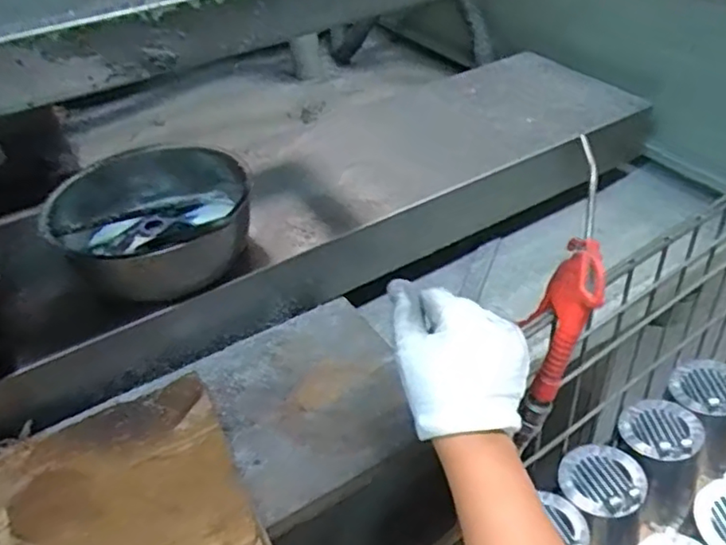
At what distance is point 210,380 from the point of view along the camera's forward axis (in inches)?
22.75

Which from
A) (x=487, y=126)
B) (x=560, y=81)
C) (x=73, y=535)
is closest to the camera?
(x=73, y=535)

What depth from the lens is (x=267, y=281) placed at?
2.059 feet

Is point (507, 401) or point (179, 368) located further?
point (179, 368)

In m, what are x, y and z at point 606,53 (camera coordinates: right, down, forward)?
(0.362, -0.325, 0.893)

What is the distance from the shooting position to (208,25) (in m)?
0.385

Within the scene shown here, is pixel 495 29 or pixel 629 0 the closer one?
pixel 629 0

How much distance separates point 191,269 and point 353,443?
0.213 metres

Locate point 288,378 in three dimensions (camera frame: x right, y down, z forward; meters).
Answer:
(-0.069, 0.098, 0.577)

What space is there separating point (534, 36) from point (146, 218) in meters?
0.695

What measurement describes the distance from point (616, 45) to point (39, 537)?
0.899 meters

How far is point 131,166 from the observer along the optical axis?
0.628m

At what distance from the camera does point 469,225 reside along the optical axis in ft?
2.427

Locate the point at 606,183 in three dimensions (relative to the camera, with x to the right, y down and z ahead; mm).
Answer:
(354, -129, 872)

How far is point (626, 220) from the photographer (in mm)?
796

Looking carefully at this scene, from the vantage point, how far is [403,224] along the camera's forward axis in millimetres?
691

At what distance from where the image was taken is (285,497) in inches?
19.01

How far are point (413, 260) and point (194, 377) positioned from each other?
0.283 m

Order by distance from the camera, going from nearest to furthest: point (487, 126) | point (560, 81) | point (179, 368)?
1. point (179, 368)
2. point (487, 126)
3. point (560, 81)

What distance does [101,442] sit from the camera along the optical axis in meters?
0.536

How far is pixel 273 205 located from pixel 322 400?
23.3 centimetres

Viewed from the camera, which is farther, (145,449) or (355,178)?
(355,178)

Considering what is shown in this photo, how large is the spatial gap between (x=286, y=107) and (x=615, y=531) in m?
0.836
